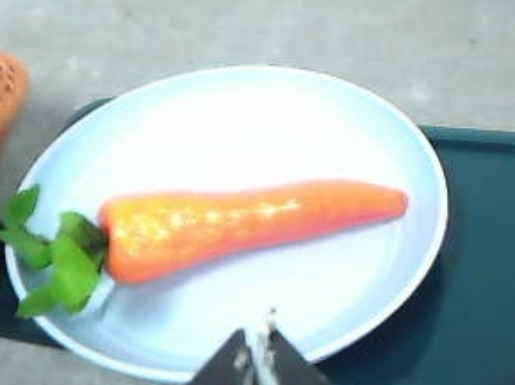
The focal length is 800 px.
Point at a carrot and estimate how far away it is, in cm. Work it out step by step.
Pixel: (163, 232)
Edges: (110, 243), (399, 191)
Apparent size = √((399 - 110)² + (243 - 191)²) = 294 px
Actual size ≈ 13.1 cm
Distance = focal length × actual size / apparent size = 800 × 13.1 / 294 = 35.6 cm
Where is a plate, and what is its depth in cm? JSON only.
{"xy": [227, 127], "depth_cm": 42.2}
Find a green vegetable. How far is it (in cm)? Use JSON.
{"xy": [75, 252], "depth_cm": 30.5}
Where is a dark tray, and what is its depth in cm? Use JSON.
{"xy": [476, 348], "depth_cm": 32.5}
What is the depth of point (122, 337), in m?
0.34
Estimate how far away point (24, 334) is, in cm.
35.6
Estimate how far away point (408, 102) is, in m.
0.45
